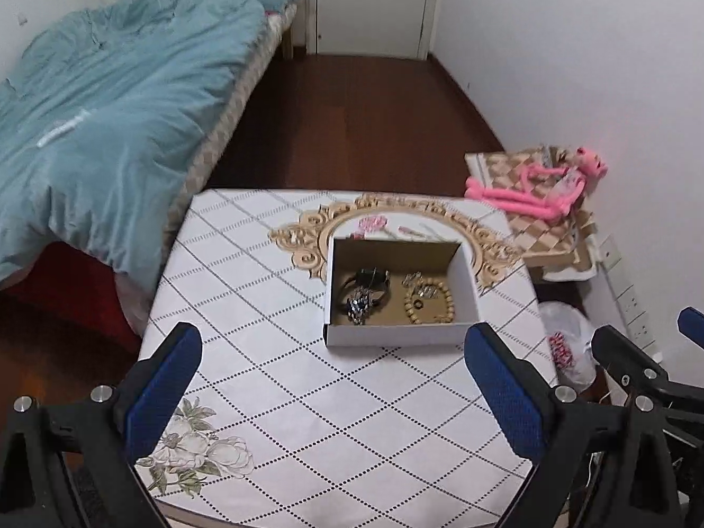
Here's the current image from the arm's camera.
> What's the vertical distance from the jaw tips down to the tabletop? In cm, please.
27.5 centimetres
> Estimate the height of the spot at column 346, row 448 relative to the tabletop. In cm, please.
0.0 centimetres
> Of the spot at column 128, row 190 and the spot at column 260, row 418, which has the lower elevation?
the spot at column 260, row 418
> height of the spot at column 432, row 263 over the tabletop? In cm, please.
2.6 centimetres
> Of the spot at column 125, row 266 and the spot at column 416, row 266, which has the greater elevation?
the spot at column 125, row 266
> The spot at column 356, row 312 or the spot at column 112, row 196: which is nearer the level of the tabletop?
the spot at column 356, row 312
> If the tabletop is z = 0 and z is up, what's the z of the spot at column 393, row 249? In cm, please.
5.3 centimetres
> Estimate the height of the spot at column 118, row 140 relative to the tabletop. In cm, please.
15.7 centimetres
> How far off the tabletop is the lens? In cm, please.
39.7 centimetres
